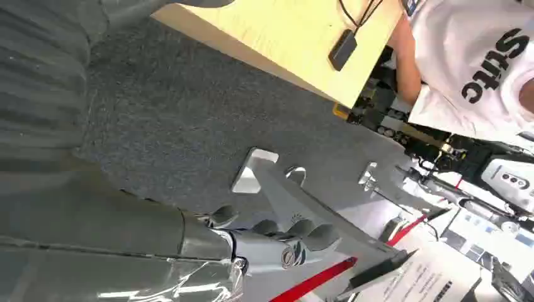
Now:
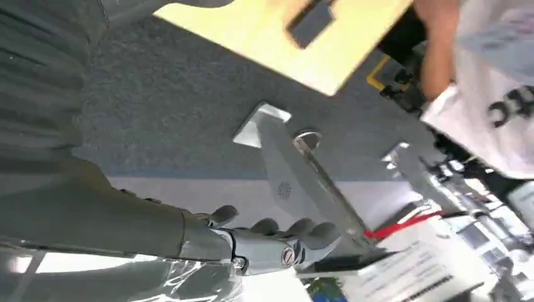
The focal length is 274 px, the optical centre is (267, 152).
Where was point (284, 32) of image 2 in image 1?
[327, 59]
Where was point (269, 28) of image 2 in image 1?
[319, 57]
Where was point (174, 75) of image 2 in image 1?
[176, 136]
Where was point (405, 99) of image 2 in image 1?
[369, 120]
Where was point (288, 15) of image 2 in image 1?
[330, 46]
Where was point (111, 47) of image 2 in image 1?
[120, 120]
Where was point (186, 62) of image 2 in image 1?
[185, 123]
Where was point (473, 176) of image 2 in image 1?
[447, 169]
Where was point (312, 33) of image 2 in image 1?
[345, 57]
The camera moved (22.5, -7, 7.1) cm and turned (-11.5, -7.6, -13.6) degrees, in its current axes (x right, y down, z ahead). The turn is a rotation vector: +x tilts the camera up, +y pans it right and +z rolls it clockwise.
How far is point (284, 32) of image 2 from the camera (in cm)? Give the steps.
Same point in image 1: (327, 59)
Lens distortion: small
Without the rotation = (327, 59) rotated by (11.5, 7.6, 13.6) degrees = (404, 11)
Disparity in x = 404 − 284 = 120 px
Pixels from centre = 404 − 267 = 137 px
Depth = (focal length × move right − pixels from centre × move ahead) ÷ disparity = (274 × 22.5 − 137 × 7.1) ÷ 120 = (6165 − 972.7) ÷ 120 = 5192.3 ÷ 120 = 43.3 cm
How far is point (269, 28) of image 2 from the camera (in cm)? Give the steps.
Same point in image 1: (319, 57)
Lens distortion: small
Without the rotation = (319, 57) rotated by (11.5, 7.6, 13.6) degrees = (396, 7)
Disparity in x = 396 − 269 = 127 px
Pixels from centre = 396 − 267 = 129 px
Depth = (focal length × move right − pixels from centre × move ahead) ÷ disparity = (274 × 22.5 − 129 × 7.1) ÷ 127 = (6165 − 915.9) ÷ 127 = 5249.1 ÷ 127 = 41.3 cm
